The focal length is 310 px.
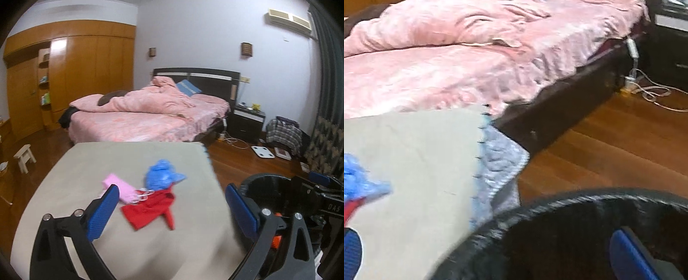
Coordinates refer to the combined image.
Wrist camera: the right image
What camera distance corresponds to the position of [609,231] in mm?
303

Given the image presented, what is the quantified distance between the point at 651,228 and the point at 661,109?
135.9cm

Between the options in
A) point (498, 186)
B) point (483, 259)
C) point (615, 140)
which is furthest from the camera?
point (615, 140)

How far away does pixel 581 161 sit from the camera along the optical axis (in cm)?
118.9

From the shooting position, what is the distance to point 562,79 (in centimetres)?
123.5

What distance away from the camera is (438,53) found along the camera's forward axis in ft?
3.38

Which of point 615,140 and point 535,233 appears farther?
point 615,140

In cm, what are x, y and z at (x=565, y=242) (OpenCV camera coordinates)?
(5.4, 10.7, 30.5)

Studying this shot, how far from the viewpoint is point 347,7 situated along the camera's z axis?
2691 millimetres

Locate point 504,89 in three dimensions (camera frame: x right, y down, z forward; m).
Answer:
(-0.037, -0.170, 1.016)

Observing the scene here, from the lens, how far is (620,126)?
1.38m

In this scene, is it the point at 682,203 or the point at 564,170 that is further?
the point at 564,170

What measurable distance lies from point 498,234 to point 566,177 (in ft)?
2.86

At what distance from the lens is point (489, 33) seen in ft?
3.49

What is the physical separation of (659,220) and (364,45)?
4.298ft

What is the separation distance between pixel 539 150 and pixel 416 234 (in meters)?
0.95

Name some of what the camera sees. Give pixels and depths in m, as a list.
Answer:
- black trash bin [475, 270]: 0.246 m

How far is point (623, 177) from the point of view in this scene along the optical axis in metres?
1.09
